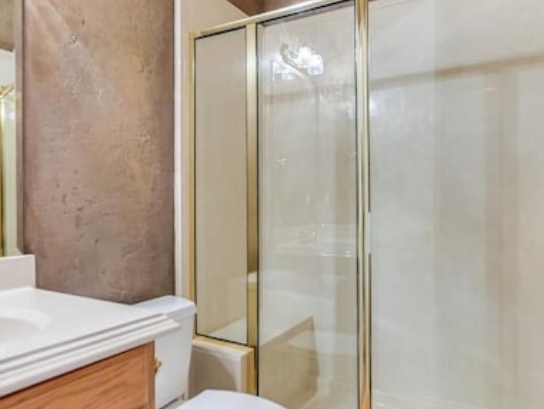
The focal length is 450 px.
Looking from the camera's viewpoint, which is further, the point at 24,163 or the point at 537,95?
the point at 537,95

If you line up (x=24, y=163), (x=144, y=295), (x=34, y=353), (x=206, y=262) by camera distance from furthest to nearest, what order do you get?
(x=206, y=262)
(x=144, y=295)
(x=24, y=163)
(x=34, y=353)

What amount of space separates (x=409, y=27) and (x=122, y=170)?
1464 millimetres

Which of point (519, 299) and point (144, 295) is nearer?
point (144, 295)

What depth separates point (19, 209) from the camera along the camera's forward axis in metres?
1.16

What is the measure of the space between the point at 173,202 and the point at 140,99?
1.39 ft

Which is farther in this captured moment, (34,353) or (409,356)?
(409,356)

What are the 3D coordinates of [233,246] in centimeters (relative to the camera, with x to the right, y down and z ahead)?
(-18, 19, 203)

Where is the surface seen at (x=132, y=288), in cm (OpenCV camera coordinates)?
(-51, 30, 156)

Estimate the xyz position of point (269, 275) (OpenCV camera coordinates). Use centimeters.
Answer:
(-2, 33, 208)

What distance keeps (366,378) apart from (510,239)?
3.03ft

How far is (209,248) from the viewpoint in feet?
6.38

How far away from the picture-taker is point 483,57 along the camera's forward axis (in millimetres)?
2048

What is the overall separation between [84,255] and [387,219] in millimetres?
1393

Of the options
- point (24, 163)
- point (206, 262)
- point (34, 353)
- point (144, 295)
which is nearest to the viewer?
point (34, 353)

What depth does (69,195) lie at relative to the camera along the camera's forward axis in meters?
1.30

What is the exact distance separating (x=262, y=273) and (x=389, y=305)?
637 mm

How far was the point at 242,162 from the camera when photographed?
2039 millimetres

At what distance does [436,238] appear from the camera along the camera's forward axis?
84.8 inches

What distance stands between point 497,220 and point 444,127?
46 cm

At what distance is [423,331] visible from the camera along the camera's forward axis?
2.17 metres

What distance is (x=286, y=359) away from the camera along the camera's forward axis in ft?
6.71

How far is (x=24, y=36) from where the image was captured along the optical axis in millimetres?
1171
